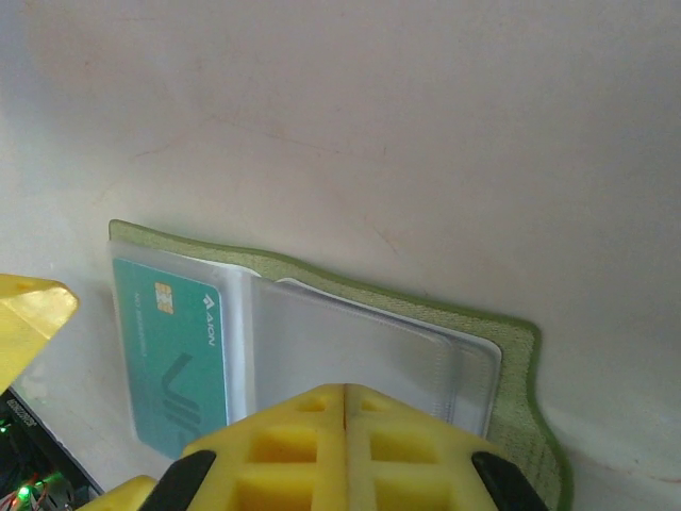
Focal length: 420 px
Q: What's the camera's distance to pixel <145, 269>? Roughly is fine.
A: 0.15 metres.
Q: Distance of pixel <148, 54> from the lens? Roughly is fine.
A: 0.14 metres.
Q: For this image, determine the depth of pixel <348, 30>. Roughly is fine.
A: 0.10 metres.
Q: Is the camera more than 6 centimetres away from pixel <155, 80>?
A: Yes.
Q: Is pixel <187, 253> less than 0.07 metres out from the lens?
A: No.
